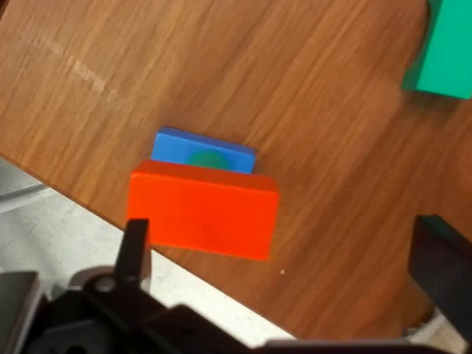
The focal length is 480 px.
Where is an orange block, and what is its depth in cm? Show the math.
Pixel: (203, 211)
Edge pixels: (127, 199), (275, 220)
Size in the image = √((275 − 127)² + (220 − 199)²) = 149 px
Actual size ≈ 6.8 cm
Distance from the camera = focal length × actual size ÷ size in the image = 480 × 6.8 ÷ 149 = 21.9 cm
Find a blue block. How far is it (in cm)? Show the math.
Pixel: (174, 148)
Edge pixels: (154, 143), (254, 157)
Size in the image = √((254 − 154)² + (157 − 143)²) = 101 px
Actual size ≈ 5.8 cm
Distance from the camera = focal length × actual size ÷ size in the image = 480 × 5.8 ÷ 101 = 27.6 cm
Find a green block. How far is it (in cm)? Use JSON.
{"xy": [461, 37], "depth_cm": 24.8}
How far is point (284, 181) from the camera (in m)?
0.300
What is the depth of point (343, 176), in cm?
29.5
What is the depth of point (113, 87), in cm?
30.0
